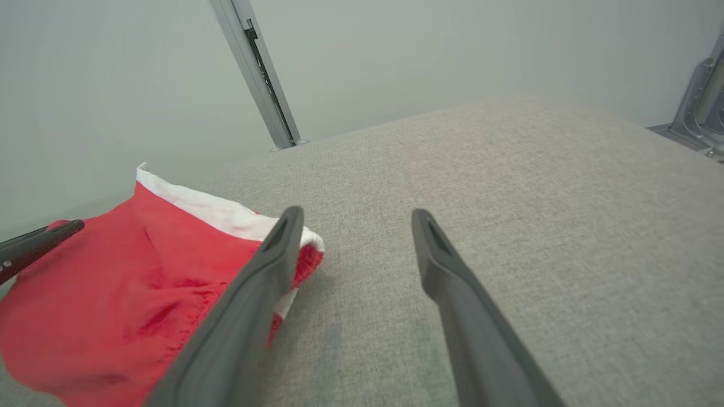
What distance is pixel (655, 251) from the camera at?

14.3 cm

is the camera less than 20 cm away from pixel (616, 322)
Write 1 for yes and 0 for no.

1

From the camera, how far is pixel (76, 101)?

55.2 cm

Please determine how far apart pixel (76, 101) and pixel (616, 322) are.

87.4 cm

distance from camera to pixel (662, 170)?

18.8 cm

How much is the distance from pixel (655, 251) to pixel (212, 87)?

67.8 cm

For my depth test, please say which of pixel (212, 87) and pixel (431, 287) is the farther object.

pixel (212, 87)

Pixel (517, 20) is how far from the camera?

52.7 cm

